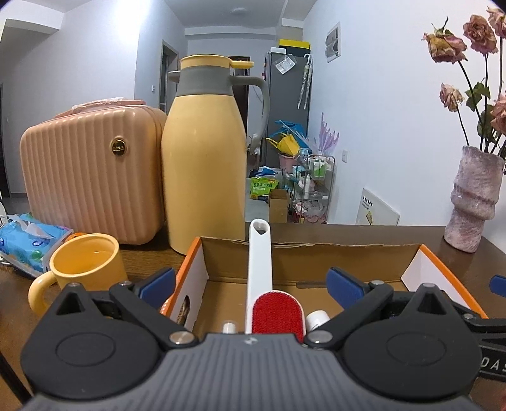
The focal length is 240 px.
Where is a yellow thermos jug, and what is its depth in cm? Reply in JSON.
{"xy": [204, 134], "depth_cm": 31.4}
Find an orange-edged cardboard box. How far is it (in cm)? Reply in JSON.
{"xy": [208, 297], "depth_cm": 28.8}
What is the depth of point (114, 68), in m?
1.952
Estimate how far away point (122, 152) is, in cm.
30.4
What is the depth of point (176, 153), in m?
0.320
